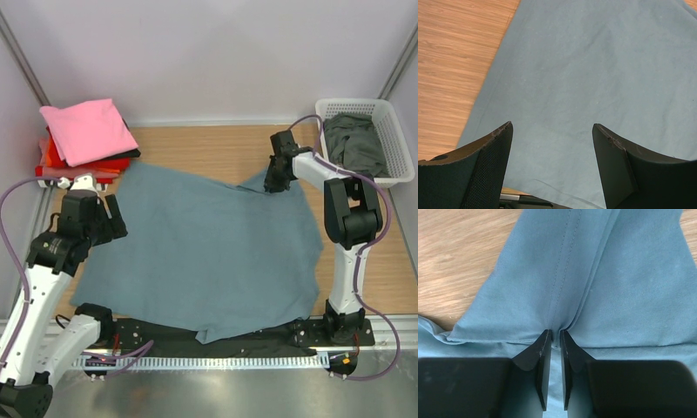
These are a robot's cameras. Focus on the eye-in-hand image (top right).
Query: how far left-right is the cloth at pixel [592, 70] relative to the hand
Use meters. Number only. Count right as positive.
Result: 0.075
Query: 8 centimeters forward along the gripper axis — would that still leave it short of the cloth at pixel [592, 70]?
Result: Yes
